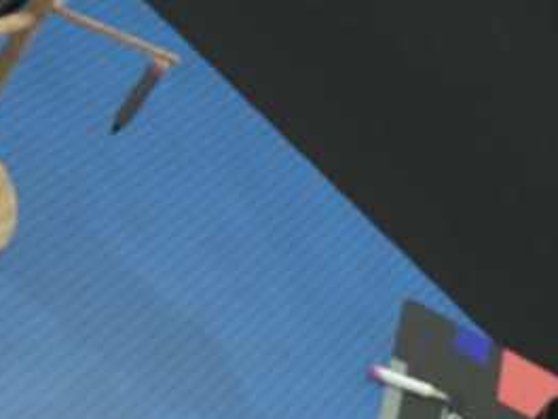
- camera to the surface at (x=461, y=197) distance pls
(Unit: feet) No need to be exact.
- 7 ft.
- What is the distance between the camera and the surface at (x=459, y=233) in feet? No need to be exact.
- 7 ft.
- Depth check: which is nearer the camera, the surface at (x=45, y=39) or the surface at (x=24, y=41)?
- The surface at (x=24, y=41).
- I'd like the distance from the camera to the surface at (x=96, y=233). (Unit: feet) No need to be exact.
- 5 ft.
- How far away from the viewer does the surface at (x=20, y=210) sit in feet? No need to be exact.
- 5 ft.
